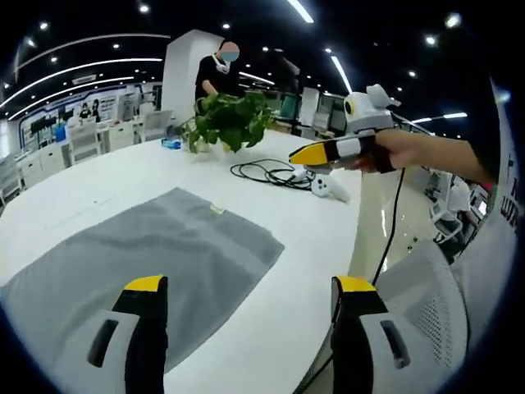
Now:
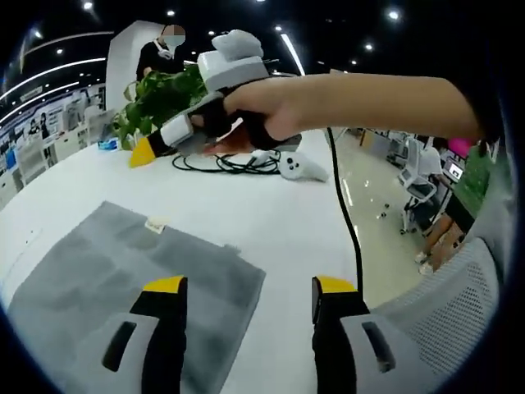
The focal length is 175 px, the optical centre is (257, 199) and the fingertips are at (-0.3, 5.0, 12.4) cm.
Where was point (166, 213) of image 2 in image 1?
[225, 202]
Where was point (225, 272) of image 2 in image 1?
[260, 241]
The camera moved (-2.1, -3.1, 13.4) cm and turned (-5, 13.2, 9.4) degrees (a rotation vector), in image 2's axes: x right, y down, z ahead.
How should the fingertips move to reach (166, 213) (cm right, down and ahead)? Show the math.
In image 1: (225, 202)
Lens distortion: small
With the camera's turn undone = (225, 202) rotated by (5, -13.2, -9.4) degrees = (181, 195)
Disparity in y = 195 - 213 = -18 px
Pixels from centre = 195 - 199 = -4 px
Depth = (focal length · move down - pixels from centre · move ahead) / disparity = (175 · (-3.1) - (-4) · 13.4) / (-18) = (-542.5 - (-53.6)) / (-18) = -488.9 / (-18) = 27.2 cm
Right of the camera ≈ -15.8 cm
Down from the camera ≈ 2.3 cm
Offset = (right, down, depth) - fingertips = (-15.8, 2.3, 27.2) - (-0.3, 5.0, 12.4) = (-15.5, -2.7, 14.8) cm
Between the fingers? no
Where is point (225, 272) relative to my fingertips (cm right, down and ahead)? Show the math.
In image 1: (260, 241)
Lens distortion: too large to triangulate
Estimated depth ≈ 19.6 cm
Right of the camera ≈ -3.8 cm
Down from the camera ≈ 8.7 cm
Offset = (right, down, depth) - fingertips = (-3.8, 8.7, 19.6) - (-0.3, 5.0, 12.4) = (-3.5, 3.7, 7.2) cm
Between the fingers? no
